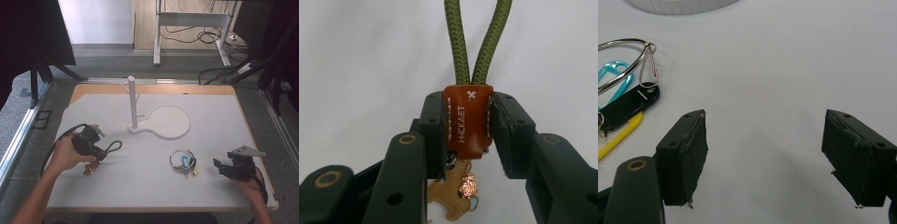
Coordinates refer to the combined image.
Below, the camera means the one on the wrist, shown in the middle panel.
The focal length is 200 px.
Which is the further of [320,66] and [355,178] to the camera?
[320,66]

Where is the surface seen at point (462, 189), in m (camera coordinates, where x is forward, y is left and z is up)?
(0.149, -0.010, -0.057)

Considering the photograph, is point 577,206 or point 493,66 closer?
point 577,206

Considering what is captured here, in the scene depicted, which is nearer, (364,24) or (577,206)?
(577,206)

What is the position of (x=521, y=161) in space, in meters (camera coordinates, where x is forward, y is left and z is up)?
(0.079, -0.029, -0.020)

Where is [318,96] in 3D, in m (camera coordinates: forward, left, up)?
(0.152, 0.096, 0.011)

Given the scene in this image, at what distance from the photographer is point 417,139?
7.6 centimetres

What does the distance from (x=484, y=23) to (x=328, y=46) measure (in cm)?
12.0

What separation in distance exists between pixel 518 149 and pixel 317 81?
14.9 centimetres

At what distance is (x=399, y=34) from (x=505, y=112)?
11.2 cm

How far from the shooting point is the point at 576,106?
6.52 inches

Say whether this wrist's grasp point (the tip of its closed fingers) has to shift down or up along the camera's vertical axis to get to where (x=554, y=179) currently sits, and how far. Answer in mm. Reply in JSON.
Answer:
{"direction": "down", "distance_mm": 24}

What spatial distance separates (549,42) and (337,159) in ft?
0.62

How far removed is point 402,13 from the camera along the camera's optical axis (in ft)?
0.51

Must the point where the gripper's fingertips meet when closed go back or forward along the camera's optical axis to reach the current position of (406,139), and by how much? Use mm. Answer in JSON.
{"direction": "back", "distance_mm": 30}

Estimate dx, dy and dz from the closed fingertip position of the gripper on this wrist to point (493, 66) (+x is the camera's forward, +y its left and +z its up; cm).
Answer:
(5.3, -2.7, 3.2)

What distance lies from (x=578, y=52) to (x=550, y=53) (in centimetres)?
2.5

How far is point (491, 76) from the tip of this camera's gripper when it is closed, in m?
0.06

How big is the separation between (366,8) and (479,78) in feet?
0.38

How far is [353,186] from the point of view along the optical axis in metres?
0.06

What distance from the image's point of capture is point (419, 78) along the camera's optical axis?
0.514 feet

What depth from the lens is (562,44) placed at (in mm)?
165

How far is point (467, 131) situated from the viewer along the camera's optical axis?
0.315ft

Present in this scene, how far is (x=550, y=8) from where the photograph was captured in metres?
0.17

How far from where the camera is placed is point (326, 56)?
0.15m
